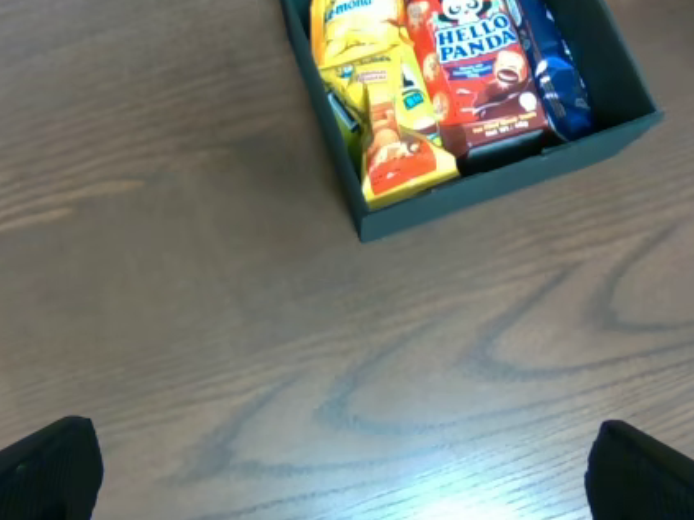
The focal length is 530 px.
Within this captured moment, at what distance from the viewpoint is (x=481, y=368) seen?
0.386 m

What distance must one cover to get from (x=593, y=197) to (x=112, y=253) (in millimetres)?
370

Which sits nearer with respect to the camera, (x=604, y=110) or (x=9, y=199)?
(x=604, y=110)

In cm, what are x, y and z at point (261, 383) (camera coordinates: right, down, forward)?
(-6.2, 9.0, 39.0)

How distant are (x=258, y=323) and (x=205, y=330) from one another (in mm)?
40

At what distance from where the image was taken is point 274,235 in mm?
408

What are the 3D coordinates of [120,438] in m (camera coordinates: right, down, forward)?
(-0.166, 0.131, 0.386)

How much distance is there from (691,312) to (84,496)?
41.9 cm

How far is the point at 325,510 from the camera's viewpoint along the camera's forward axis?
14.69 inches

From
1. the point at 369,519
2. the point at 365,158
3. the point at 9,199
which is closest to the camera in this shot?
the point at 365,158

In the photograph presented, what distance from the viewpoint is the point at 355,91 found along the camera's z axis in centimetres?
36.4

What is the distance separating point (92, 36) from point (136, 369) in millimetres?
280

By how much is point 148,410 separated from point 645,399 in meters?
0.358

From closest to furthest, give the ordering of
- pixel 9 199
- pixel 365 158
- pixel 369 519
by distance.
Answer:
pixel 365 158 < pixel 369 519 < pixel 9 199

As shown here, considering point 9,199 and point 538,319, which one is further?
point 9,199

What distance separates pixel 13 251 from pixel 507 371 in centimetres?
38.8

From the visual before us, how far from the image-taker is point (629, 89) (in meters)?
0.349

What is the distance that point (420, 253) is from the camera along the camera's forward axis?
1.318ft

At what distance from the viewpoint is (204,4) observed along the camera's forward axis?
1.457ft

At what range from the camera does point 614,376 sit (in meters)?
0.382

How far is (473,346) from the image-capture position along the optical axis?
38.9cm

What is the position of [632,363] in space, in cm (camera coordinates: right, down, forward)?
(20.4, 7.4, 38.3)
